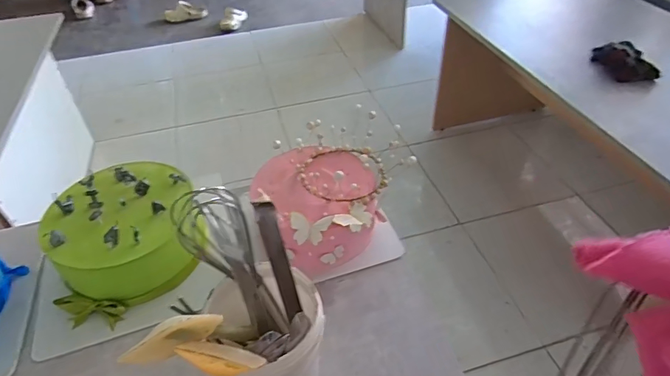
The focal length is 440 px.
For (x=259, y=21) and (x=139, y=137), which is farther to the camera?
(x=259, y=21)

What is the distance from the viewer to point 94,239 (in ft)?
1.83

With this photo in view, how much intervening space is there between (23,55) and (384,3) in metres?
1.46

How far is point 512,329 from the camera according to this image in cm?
111.1

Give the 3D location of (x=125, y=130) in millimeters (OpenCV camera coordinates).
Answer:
(-876, -239, 1838)

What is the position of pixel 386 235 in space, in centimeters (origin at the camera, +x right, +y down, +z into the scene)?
(7.5, 7.0, 64.6)

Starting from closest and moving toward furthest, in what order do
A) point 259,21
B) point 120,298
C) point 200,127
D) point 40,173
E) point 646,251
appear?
point 646,251 < point 120,298 < point 40,173 < point 200,127 < point 259,21

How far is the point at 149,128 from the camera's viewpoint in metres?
1.86

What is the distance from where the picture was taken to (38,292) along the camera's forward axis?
1.970 feet

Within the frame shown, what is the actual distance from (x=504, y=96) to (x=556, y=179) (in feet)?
1.14

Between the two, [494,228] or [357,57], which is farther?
[357,57]

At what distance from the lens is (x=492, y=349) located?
3.736 ft

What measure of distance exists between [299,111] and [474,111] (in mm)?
677

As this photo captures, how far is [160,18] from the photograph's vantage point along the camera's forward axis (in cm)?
248.7

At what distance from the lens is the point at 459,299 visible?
123.9 centimetres

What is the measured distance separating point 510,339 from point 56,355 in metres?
0.98

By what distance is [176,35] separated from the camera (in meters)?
2.33

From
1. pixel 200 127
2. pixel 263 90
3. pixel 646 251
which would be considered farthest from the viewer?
pixel 263 90

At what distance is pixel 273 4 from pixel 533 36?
1.78 m

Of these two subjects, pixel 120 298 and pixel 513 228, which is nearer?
pixel 120 298

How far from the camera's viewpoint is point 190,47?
222.5cm

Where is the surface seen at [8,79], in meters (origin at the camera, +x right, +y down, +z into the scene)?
(-1.019, -0.340, 1.375)

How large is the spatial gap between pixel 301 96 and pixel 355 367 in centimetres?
160.7
